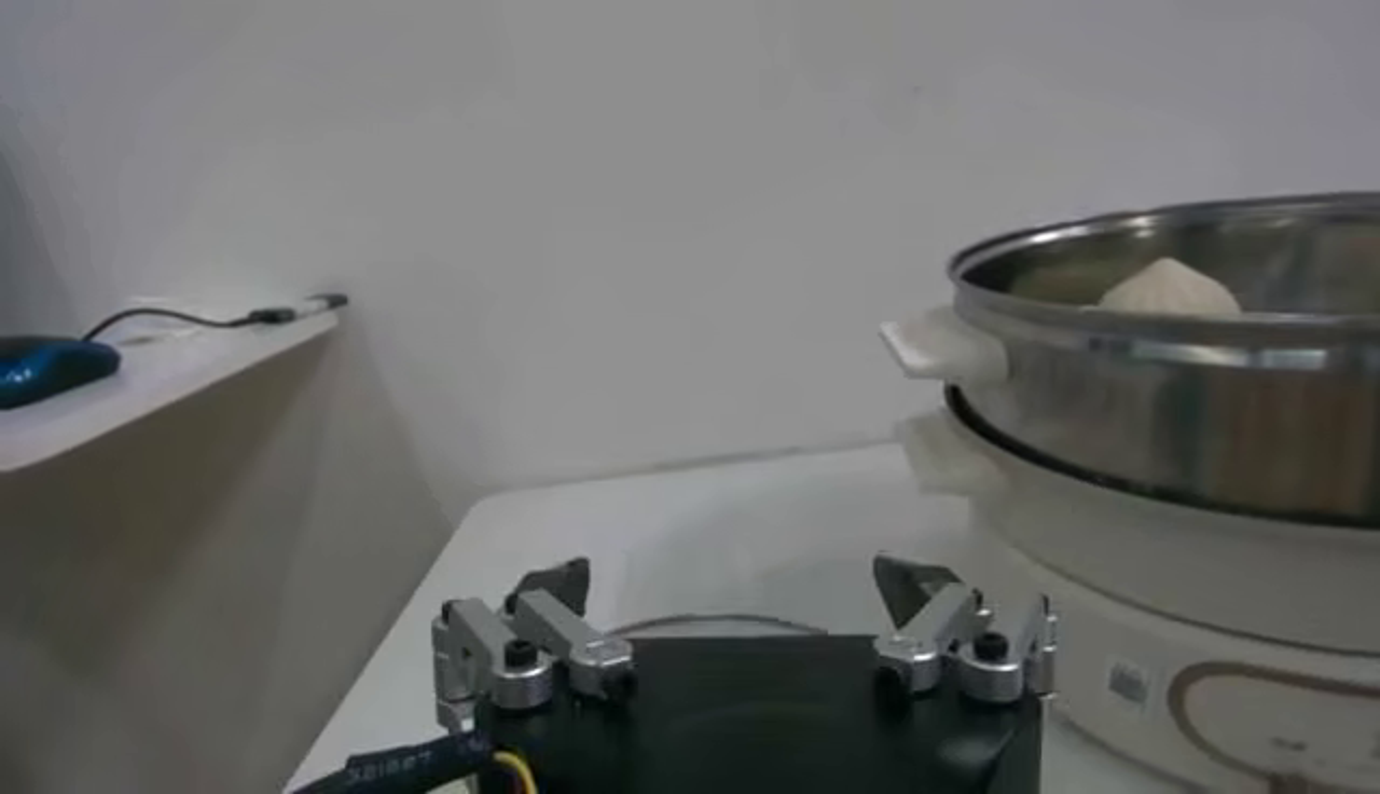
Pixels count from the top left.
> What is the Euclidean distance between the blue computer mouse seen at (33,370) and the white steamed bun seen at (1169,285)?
They're about 27.1 inches apart.
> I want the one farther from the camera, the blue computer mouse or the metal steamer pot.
The blue computer mouse is more distant.
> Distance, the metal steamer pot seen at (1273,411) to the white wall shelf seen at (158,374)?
Just about 24.6 inches.
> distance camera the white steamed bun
That's 15.7 inches.
